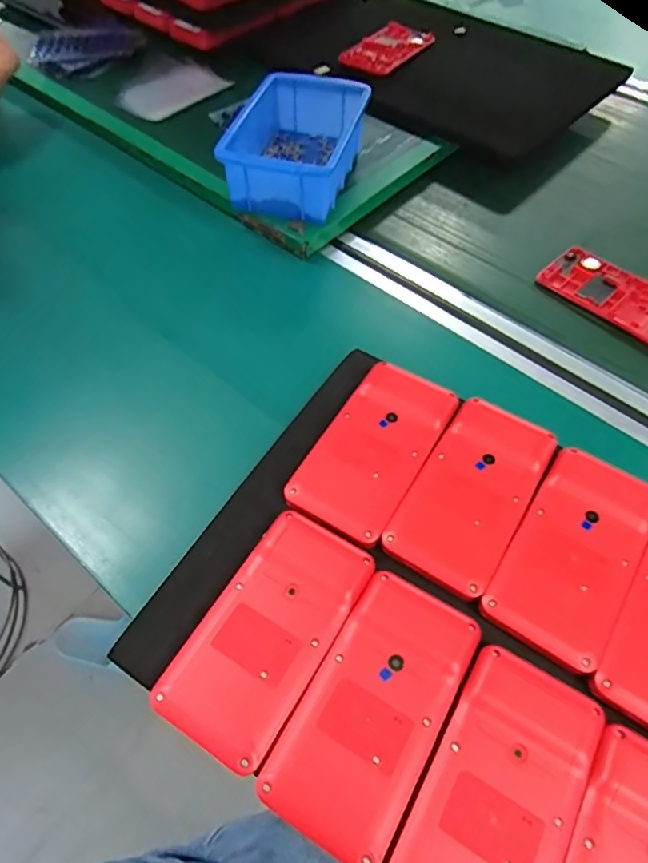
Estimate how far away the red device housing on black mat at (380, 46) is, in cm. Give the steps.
Endpoints: (338, 58), (435, 38)
Actual span ~ 11.2 cm
Apparent span = sqrt((435 - 338)**2 + (58 - 38)**2) = 99 px
Focal length ~ 560 px
Depth = focal length * actual span / apparent span = 560 * 11.2 / 99 = 63.4 cm
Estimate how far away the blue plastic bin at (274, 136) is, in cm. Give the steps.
Endpoints: (301, 73), (270, 216)
Actual span ~ 12.9 cm
Apparent span = sqrt((301 - 270)**2 + (216 - 73)**2) = 146 px
Depth = focal length * actual span / apparent span = 560 * 12.9 / 146 = 49.5 cm
